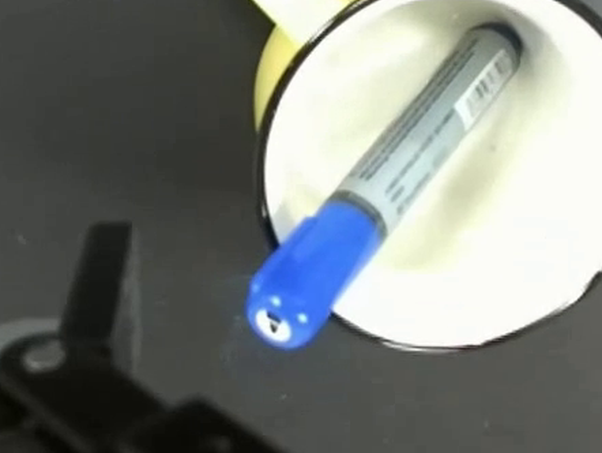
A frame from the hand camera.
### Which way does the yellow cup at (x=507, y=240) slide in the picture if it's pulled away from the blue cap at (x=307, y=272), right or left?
right

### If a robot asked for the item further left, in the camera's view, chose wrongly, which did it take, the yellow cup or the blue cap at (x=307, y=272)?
the yellow cup

